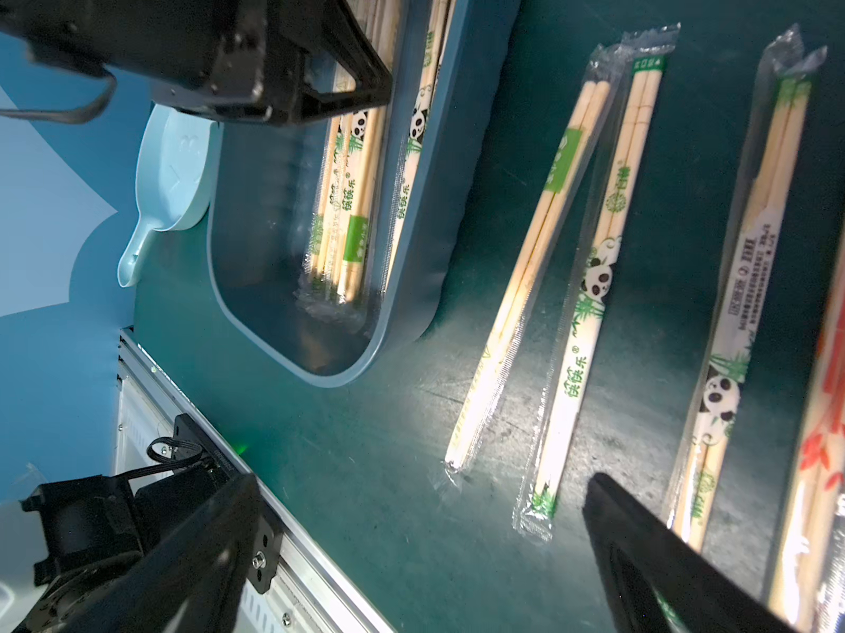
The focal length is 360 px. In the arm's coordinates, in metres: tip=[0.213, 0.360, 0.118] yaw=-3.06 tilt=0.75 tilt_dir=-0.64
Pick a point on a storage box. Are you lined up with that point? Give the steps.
Storage box: pixel (429, 208)
Going straight down, the gripper lands at: (535, 411)
Error right in the picture ≈ -0.028 m
Error up in the picture ≈ 0.090 m
Picture right, in the arm's axes = (cos(yaw), sin(yaw)) = (cos(-3.06), sin(-3.06)) = (-0.997, -0.082)
Picture up, in the arm's axes = (-sin(yaw), cos(yaw)) = (0.082, -0.997)
Move = error right × picture right + error up × picture up = -0.028 × (-0.997, -0.082) + 0.090 × (0.082, -0.997) = (0.035, -0.087) m
Goal = tip + move = (0.213, 0.360) + (0.035, -0.087) = (0.248, 0.273) m
Length of the move = √(0.035² + (-0.087)²) = 0.094 m
Lined up (within 0.02 m)? 0.094 ≥ 0.02, so no
